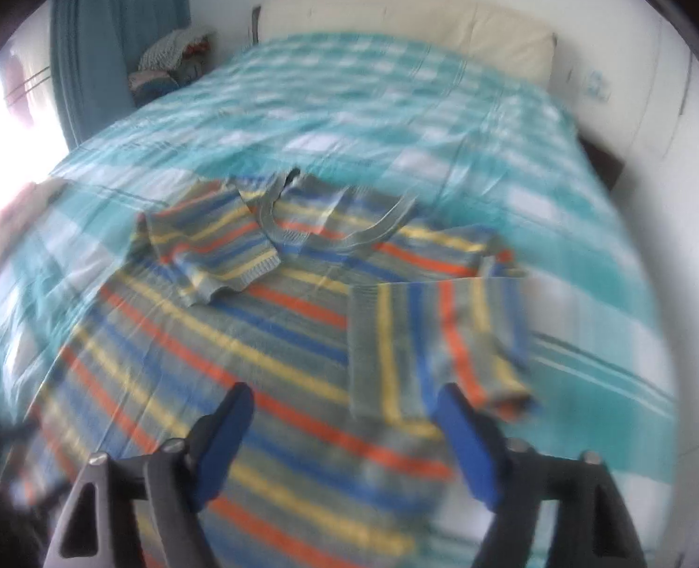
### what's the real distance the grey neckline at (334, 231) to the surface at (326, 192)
about 2.7 inches

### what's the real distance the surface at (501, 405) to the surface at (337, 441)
about 4.6 inches

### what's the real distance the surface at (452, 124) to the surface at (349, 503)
about 25.8 inches

